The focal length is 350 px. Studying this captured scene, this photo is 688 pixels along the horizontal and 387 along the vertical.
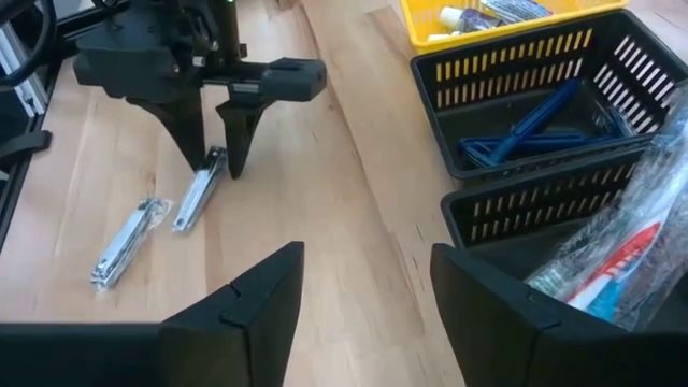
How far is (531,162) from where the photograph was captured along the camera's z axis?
0.197 meters

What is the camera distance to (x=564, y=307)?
2.57 inches

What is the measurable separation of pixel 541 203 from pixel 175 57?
0.242 meters

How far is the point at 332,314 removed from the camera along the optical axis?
22.6cm

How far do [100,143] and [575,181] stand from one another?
42.0cm

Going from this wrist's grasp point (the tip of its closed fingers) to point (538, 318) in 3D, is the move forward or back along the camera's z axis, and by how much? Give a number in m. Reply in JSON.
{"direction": "back", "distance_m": 0.048}

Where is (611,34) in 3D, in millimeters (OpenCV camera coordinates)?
(195, -116, 250)

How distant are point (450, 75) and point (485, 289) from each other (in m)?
0.233

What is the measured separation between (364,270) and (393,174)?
0.080 m

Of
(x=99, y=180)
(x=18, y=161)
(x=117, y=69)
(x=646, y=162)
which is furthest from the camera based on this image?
(x=18, y=161)

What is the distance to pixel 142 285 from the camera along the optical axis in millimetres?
265

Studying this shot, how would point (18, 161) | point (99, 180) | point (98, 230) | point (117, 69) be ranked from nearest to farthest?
point (117, 69) < point (98, 230) < point (99, 180) < point (18, 161)

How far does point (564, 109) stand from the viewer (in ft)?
0.890

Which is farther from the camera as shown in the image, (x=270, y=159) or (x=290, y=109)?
(x=290, y=109)

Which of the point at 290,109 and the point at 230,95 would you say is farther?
the point at 290,109

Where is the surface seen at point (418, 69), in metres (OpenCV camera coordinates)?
(0.058, -0.094, 0.260)

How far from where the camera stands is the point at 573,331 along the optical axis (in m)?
0.056

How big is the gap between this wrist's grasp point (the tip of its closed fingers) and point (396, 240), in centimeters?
13.9

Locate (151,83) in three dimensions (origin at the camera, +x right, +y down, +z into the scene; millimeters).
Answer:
(-125, -74, 228)

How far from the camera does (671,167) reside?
0.555ft

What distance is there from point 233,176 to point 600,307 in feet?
0.859

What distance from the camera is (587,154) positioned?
19.5 centimetres

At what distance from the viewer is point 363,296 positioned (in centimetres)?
22.9

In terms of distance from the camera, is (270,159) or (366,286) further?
(270,159)

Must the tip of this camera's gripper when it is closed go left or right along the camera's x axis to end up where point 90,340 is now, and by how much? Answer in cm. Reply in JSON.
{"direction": "left", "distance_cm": 3.5}

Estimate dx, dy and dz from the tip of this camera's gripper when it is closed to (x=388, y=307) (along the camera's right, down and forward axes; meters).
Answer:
(0.020, 0.053, 0.112)

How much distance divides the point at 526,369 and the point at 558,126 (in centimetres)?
25.7
